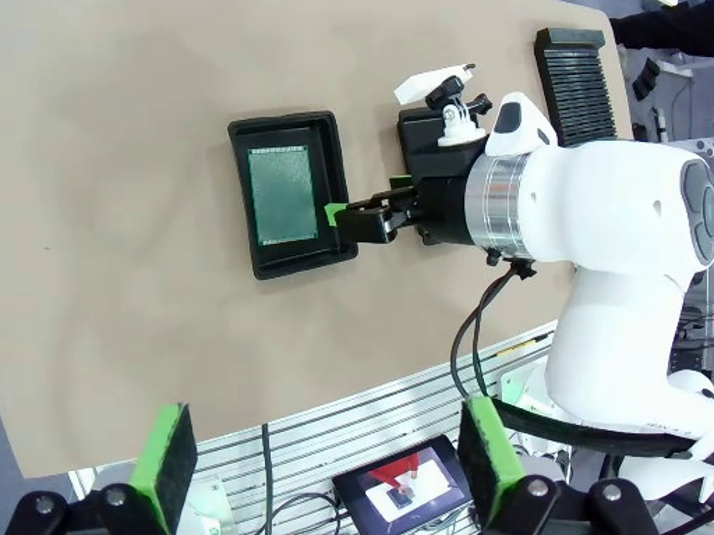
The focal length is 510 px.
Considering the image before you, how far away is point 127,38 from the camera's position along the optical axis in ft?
1.682

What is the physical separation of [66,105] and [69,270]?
19.3 centimetres

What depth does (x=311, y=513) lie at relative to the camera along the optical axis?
32.72 inches

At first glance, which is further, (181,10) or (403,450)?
(403,450)

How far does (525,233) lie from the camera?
340 millimetres

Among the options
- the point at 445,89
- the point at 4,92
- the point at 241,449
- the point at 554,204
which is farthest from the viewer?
the point at 241,449

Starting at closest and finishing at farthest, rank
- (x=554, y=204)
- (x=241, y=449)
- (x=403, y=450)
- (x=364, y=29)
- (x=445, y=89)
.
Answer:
(x=554, y=204) → (x=445, y=89) → (x=364, y=29) → (x=241, y=449) → (x=403, y=450)

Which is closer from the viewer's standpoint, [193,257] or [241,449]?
[193,257]

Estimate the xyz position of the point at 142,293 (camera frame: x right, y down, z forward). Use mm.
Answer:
(-250, 31, 552)

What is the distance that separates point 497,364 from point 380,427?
28.0cm

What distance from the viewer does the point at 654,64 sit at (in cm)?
238.9

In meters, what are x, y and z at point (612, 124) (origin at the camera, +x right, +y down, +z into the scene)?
(0.516, -0.281, 0.891)

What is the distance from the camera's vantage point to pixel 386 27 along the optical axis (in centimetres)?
66.9

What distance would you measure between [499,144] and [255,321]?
14.94 inches

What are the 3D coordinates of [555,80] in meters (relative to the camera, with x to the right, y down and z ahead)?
(0.357, -0.330, 0.806)

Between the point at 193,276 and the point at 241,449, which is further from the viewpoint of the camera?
the point at 241,449

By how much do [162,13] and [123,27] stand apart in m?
0.052

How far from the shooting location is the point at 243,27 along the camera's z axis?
577 mm

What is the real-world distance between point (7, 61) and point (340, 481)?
821 millimetres

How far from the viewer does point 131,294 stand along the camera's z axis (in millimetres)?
546

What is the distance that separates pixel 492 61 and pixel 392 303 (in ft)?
1.408

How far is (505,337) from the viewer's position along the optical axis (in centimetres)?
81.2

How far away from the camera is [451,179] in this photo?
39.0 centimetres
